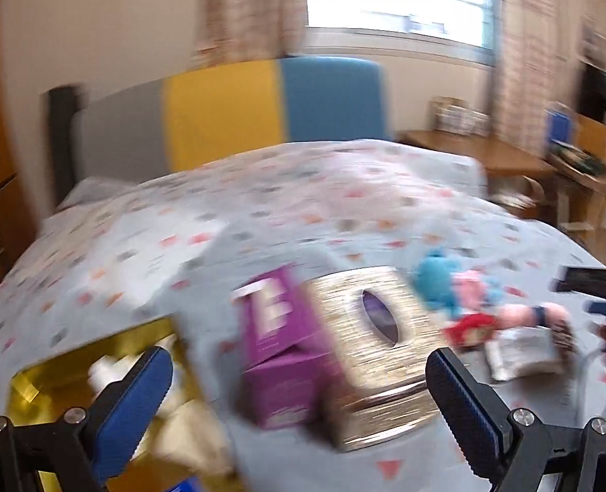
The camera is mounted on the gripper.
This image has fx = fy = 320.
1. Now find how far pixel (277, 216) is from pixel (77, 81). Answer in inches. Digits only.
43.9
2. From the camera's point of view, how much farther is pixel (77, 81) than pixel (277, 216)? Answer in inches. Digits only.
8.4
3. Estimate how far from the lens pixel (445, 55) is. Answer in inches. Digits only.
49.2
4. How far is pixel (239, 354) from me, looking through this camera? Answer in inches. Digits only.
15.0
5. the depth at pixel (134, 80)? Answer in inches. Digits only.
40.1
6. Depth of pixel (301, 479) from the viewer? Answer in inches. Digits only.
9.5
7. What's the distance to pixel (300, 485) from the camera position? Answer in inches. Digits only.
9.3
